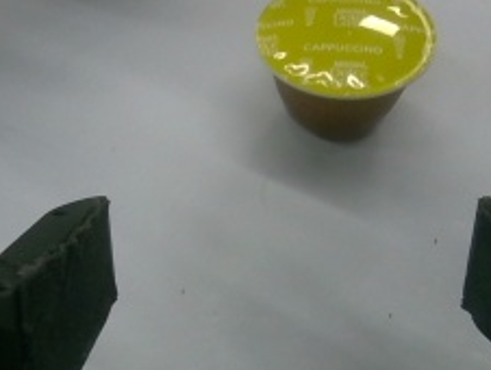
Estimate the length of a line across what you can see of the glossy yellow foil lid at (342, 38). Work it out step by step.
Physical size ≈ 5.2 cm
Edge pixels: (257, 38), (435, 38)
Size in pixels = 435 − 257 = 178 px
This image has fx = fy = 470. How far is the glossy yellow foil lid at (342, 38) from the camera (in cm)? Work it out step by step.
Distance from the camera = focal length × physical size ÷ size in pixels = 470 × 5.2 ÷ 178 = 13.7 cm
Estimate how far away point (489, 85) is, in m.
0.175
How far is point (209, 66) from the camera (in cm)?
18.8
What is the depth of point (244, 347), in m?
0.130
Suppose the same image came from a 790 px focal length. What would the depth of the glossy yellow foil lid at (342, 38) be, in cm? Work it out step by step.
Distance from the camera = focal length × physical size ÷ size in pixels = 790 × 5.2 ÷ 178 = 23.1 cm
